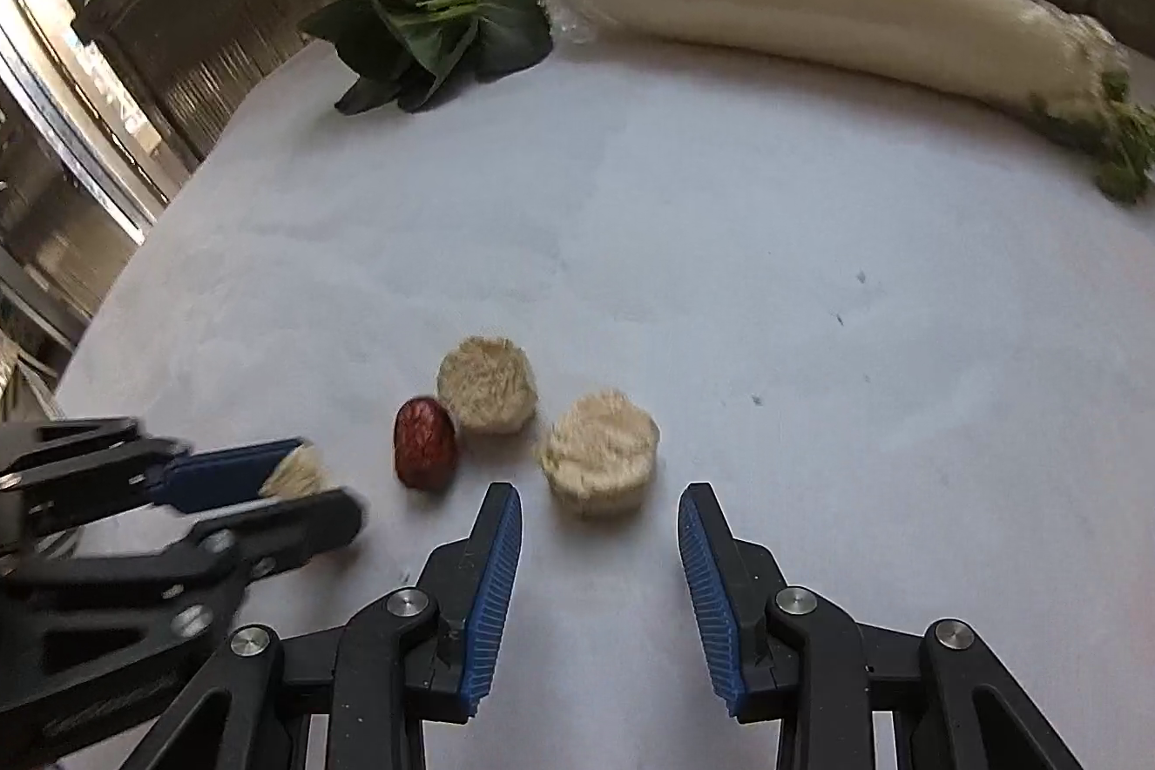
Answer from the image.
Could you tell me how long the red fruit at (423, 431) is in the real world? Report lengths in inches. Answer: Approx. 1.1 in.
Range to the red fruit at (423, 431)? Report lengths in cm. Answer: Approx. 14.9 cm.
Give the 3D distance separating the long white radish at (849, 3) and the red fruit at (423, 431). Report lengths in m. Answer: Approx. 0.245 m.
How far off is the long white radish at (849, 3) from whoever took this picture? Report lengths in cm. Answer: Approx. 17.9 cm.
